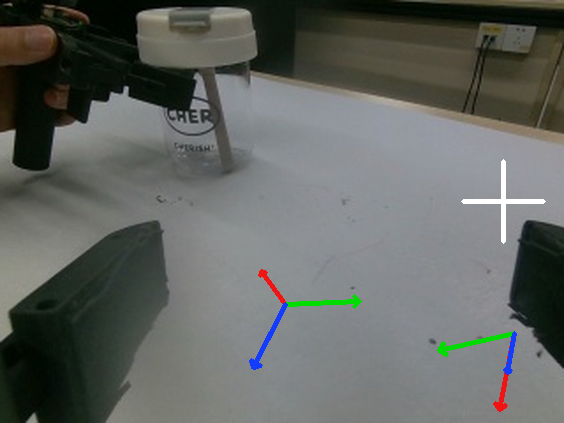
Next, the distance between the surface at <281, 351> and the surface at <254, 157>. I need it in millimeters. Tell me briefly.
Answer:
Looks like 200 millimetres.
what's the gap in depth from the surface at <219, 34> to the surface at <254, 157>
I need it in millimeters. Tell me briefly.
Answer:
About 80 millimetres further away.
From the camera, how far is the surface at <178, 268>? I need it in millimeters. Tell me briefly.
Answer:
212 millimetres from the camera.
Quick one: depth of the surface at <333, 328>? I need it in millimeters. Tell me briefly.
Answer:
About 174 millimetres from the camera.
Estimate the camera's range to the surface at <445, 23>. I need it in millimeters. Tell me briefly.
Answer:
That's 1328 millimetres.
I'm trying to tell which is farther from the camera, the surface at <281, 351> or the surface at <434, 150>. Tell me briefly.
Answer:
The surface at <434, 150> is further away.
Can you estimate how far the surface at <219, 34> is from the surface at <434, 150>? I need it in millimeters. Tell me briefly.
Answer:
Roughly 212 millimetres in a straight line.
